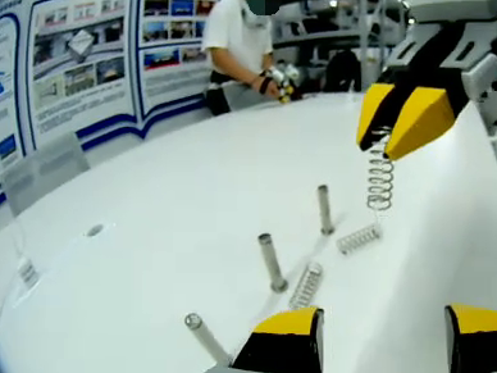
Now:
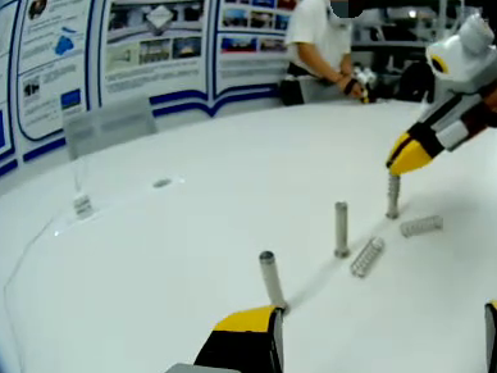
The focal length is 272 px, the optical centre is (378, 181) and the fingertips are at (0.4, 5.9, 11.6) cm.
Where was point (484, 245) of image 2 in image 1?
[432, 245]
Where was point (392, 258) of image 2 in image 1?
[333, 280]
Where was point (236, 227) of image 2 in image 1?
[170, 272]
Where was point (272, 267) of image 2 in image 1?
[202, 329]
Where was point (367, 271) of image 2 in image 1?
[310, 300]
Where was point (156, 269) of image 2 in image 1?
[106, 335]
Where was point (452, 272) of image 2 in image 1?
[400, 281]
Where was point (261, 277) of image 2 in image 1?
[195, 339]
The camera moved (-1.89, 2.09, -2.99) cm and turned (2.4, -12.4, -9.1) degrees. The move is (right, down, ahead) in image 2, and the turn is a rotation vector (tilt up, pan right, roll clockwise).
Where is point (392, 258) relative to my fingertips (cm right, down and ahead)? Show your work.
Match in image 1: (333, 280)
Lens distortion: too large to triangulate
Depth ≈ 27.2 cm
Right of the camera ≈ 1.4 cm
Down from the camera ≈ 7.9 cm
From the fingertips = (right, down, depth) − fingertips = (1.4, 7.9, 27.2) − (0.4, 5.9, 11.6) = (1.0, 2.0, 15.6) cm
If I closed now, would that point be between the fingertips? no
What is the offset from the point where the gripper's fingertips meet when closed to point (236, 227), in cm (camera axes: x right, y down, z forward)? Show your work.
Match in image 1: (170, 272)
Lens distortion: too large to triangulate
Depth ≈ 29.4 cm
Right of the camera ≈ -17.2 cm
Down from the camera ≈ 5.5 cm
From the fingertips = (right, down, depth) − fingertips = (-17.2, 5.5, 29.4) − (0.4, 5.9, 11.6) = (-17.6, -0.4, 17.8) cm
If I closed now, would that point be between the fingertips? no
